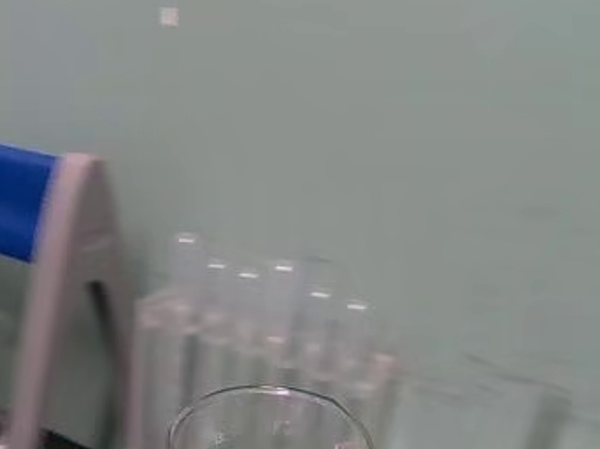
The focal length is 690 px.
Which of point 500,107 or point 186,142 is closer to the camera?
point 500,107

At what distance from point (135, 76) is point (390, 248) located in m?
0.216

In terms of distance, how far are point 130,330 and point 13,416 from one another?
10.2cm

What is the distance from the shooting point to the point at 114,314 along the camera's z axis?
461 millimetres

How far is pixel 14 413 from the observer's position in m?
0.405

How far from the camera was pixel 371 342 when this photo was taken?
0.442 meters

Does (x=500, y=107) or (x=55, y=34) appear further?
(x=55, y=34)

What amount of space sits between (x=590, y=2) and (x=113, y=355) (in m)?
0.364

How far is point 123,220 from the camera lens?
1.686 ft

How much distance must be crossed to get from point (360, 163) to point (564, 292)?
5.29 inches

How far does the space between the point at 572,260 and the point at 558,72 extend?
9.8 centimetres

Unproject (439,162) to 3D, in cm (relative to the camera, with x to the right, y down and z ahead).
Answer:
(7.8, -3.5, 40.4)

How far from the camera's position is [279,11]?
0.429 meters

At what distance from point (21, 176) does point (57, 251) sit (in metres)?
0.062

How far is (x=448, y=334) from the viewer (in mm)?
419

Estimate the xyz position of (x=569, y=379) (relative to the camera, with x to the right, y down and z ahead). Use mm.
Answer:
(148, 87, 393)

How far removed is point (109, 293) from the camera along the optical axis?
1.470ft

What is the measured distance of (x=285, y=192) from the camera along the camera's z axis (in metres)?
0.450

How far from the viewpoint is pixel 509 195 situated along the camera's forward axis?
1.280 feet

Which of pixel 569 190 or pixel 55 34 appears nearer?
pixel 569 190

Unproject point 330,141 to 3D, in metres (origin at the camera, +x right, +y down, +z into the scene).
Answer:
(0.018, -0.050, 0.430)
